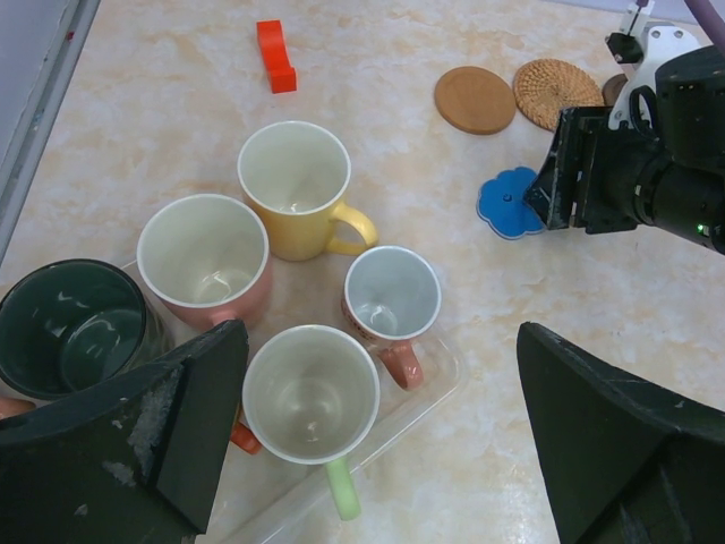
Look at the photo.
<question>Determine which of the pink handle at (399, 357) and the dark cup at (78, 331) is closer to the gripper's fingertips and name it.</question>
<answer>pink handle</answer>
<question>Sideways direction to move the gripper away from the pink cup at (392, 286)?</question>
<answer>left</answer>
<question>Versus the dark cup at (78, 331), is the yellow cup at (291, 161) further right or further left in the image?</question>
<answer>right</answer>
